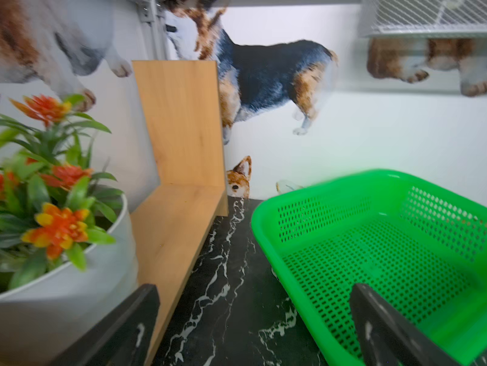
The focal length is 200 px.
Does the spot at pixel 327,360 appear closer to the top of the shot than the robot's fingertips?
no

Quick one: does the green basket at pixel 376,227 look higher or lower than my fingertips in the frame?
higher

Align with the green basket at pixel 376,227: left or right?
right

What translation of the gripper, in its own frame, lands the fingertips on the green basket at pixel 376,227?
right 0.260 m, down 0.197 m, forward 0.283 m

